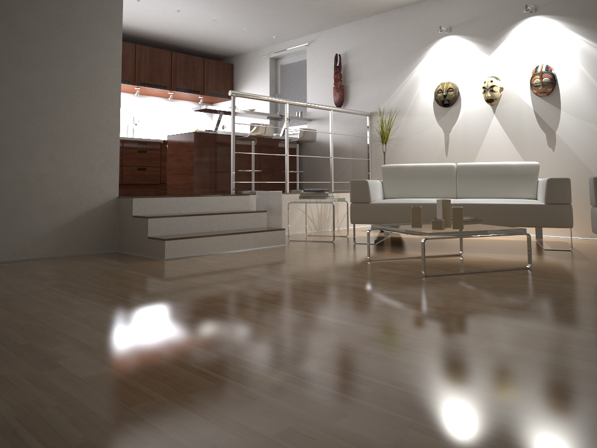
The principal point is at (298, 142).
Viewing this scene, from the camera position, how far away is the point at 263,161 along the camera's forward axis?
710 centimetres

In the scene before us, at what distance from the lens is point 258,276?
300 cm

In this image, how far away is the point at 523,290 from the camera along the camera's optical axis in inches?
100

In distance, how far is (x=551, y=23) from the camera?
524 cm

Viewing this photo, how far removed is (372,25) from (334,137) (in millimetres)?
1623

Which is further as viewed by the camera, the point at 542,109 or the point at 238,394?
the point at 542,109

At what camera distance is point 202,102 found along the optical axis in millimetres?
9234

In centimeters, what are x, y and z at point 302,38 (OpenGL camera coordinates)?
(6, 159, -782)

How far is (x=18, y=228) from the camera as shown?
12.1ft

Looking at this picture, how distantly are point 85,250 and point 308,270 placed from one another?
6.38 ft

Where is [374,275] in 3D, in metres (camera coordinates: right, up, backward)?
(0.45, -0.78, -2.99)

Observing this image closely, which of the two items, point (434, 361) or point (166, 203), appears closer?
point (434, 361)

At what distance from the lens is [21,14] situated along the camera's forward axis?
12.5 feet

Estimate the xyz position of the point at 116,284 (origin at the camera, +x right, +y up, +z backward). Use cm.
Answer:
(-99, -77, -278)

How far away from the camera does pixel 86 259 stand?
3719 mm

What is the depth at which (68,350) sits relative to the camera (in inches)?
65.2

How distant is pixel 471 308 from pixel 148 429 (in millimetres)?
1518

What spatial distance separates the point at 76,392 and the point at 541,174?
4978mm

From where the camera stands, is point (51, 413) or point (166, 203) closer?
point (51, 413)

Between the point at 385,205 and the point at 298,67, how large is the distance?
407 centimetres

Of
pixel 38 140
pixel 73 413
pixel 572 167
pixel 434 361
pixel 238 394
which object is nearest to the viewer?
pixel 73 413

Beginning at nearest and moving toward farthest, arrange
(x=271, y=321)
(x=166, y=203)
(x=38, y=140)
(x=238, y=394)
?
(x=238, y=394), (x=271, y=321), (x=38, y=140), (x=166, y=203)

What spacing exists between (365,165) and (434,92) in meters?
1.37
